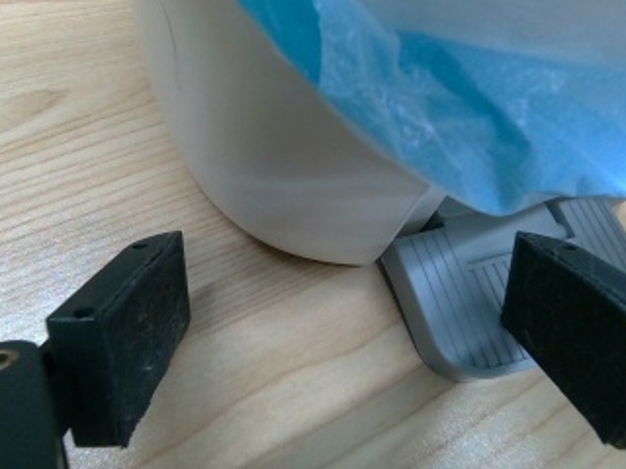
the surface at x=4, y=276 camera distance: 0.102 m
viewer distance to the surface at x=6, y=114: 0.125 m
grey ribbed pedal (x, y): x=476, y=303
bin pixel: x=280, y=157
